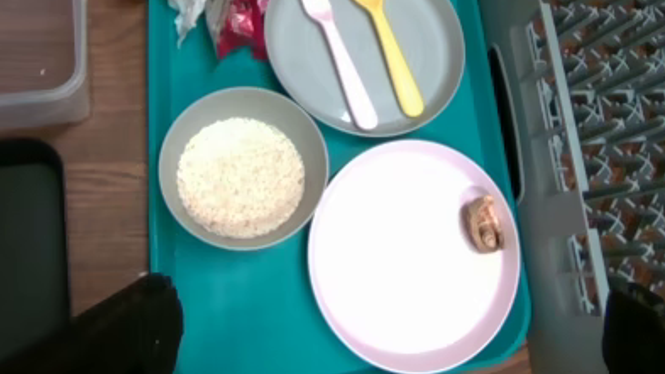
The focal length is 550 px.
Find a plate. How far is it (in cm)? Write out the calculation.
Pixel: (413, 293)
Edge pixels: (337, 333), (492, 179)
Size in the image = √((492 - 337)² + (333 - 179)²) = 218 px
Actual size ≈ 18.4 cm
Depth = focal length · actual size / size in the image = 550 · 18.4 / 218 = 46.4 cm
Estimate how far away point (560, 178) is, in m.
0.448
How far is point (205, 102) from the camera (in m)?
0.407
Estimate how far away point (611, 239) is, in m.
0.528
